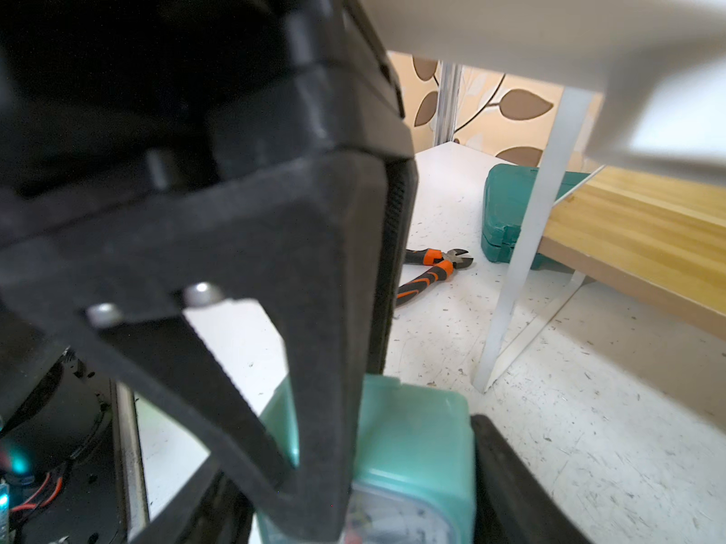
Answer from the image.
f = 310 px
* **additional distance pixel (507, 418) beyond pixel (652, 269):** 4.3 inches.
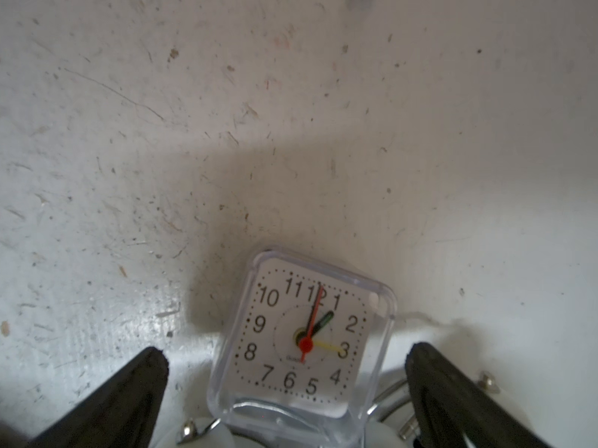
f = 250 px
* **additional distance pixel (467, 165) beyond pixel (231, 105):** 1.0 inches.
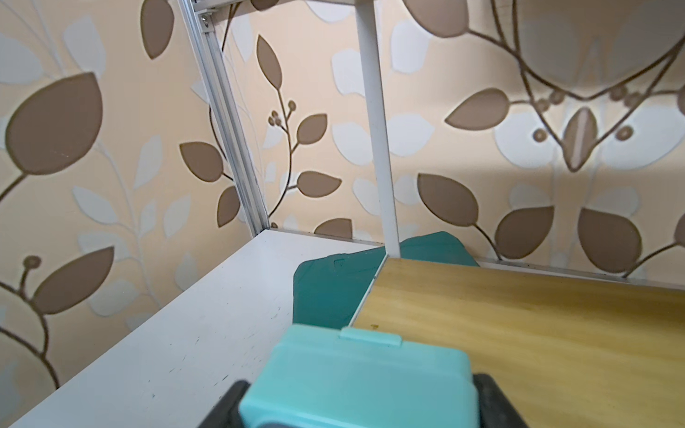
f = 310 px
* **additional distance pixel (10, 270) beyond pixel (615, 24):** 3.2 inches.
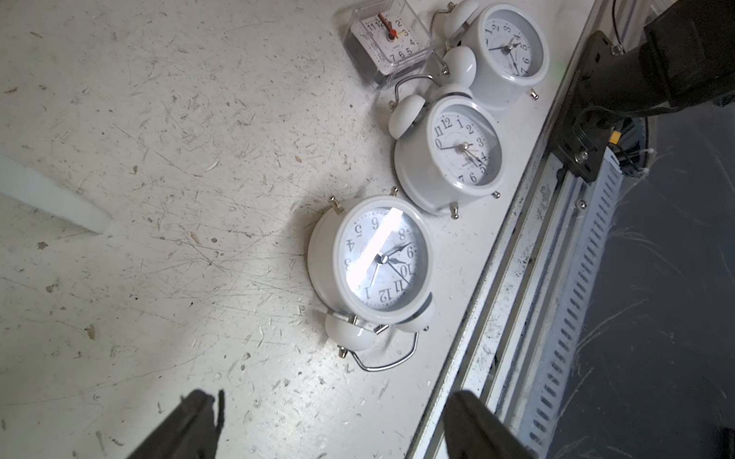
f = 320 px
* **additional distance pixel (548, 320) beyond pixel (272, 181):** 3.9 inches.
